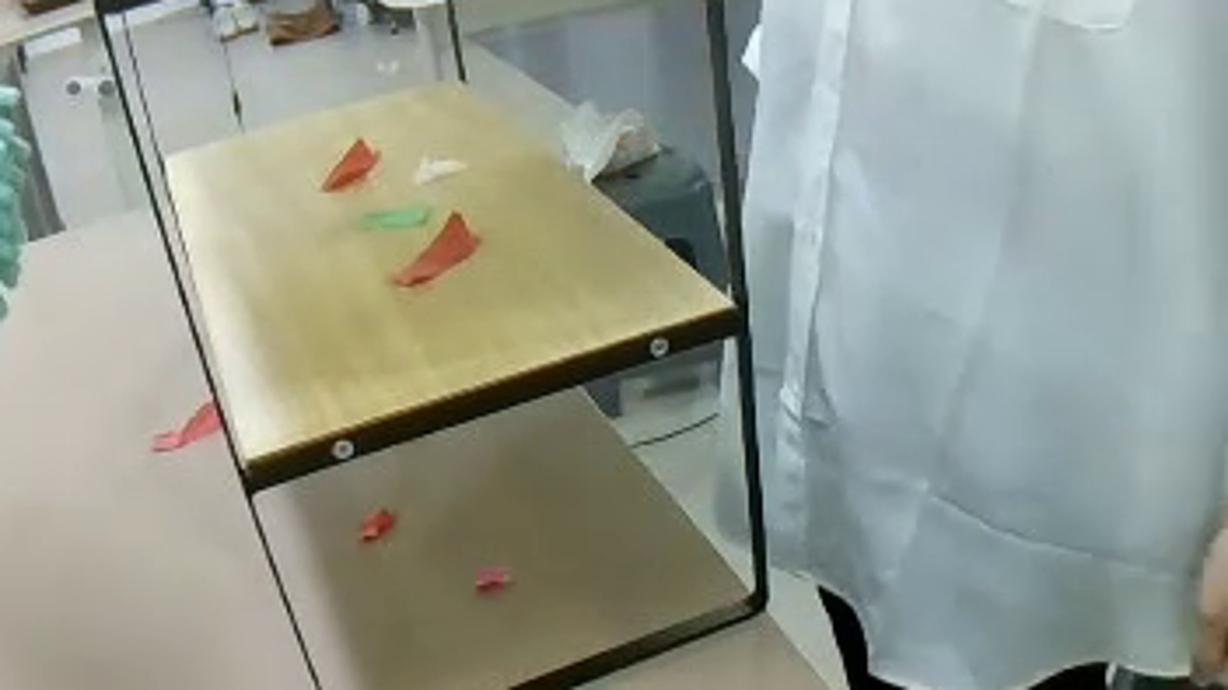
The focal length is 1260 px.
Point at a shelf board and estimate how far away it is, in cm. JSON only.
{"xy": [334, 355], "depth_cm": 49.5}
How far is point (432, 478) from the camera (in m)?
0.708
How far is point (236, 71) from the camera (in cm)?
461.6
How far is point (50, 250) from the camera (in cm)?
106.3
